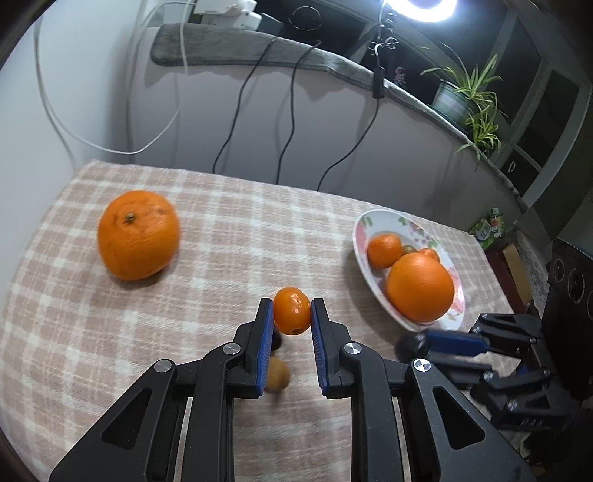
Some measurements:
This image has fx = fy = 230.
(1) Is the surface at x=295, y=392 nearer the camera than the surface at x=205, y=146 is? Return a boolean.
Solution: true
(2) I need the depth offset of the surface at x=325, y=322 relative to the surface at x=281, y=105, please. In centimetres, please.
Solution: around -27.1 cm
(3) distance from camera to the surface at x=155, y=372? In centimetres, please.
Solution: around 6.1 cm
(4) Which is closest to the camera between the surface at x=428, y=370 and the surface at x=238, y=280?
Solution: the surface at x=428, y=370
